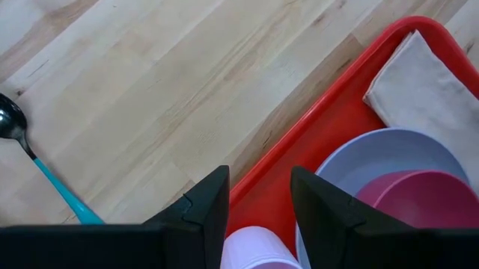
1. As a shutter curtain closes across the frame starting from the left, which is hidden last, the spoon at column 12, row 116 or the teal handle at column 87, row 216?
the teal handle
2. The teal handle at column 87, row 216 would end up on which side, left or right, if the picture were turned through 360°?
left
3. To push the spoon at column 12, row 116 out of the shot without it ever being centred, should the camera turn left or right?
right
